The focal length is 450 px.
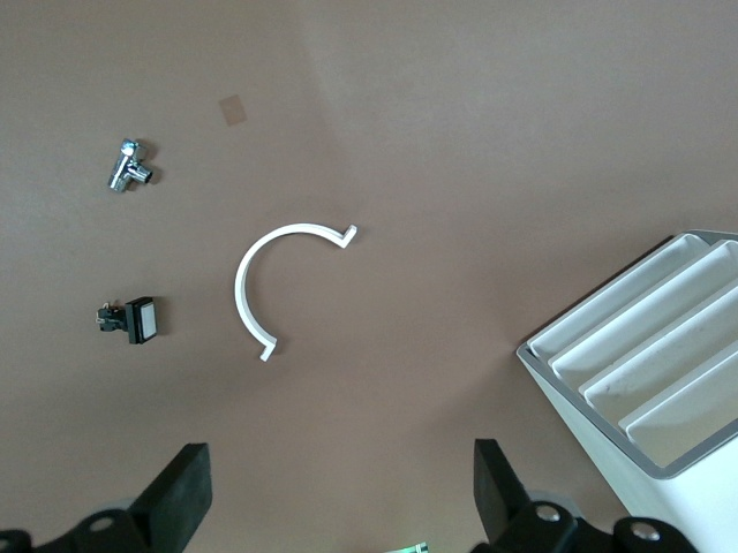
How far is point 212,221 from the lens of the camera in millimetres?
528

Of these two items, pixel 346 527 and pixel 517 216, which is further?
pixel 346 527

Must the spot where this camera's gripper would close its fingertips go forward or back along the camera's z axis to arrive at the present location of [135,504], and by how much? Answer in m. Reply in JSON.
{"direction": "back", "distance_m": 0.048}

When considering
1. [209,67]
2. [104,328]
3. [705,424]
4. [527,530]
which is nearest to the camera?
[527,530]

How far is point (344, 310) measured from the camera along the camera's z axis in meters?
0.566

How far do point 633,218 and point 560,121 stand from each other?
16.1 cm

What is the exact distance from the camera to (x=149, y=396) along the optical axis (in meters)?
0.566

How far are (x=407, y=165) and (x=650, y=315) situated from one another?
0.333 meters

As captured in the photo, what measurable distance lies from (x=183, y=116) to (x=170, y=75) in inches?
1.77

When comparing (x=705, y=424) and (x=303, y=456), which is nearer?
(x=705, y=424)

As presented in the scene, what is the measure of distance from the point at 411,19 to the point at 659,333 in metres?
0.432

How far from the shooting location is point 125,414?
56.7cm

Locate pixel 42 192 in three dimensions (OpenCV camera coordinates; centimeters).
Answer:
(-37.6, -10.1, 50.3)

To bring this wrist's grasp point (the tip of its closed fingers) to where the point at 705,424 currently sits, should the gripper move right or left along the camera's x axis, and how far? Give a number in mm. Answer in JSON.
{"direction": "right", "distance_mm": 276}

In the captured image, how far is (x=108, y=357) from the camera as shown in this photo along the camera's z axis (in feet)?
1.805

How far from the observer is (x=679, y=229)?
586 millimetres

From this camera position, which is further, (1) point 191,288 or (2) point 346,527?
(2) point 346,527

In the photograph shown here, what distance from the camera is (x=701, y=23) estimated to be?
533 mm

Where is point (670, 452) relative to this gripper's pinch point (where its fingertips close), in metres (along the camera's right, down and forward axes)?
(0.243, 0.071, 0.182)

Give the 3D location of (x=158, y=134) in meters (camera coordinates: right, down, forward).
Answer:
(-0.242, -0.167, 0.502)

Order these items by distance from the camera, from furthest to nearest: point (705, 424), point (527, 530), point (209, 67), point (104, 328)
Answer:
1. point (104, 328)
2. point (209, 67)
3. point (705, 424)
4. point (527, 530)

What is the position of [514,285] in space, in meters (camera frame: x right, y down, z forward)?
(0.185, 0.005, 0.581)

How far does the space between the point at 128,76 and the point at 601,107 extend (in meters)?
0.551

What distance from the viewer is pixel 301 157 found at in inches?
20.56

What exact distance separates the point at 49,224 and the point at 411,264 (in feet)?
1.401

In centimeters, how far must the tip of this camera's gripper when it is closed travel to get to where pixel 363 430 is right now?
46.1

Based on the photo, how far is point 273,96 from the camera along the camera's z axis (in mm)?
505
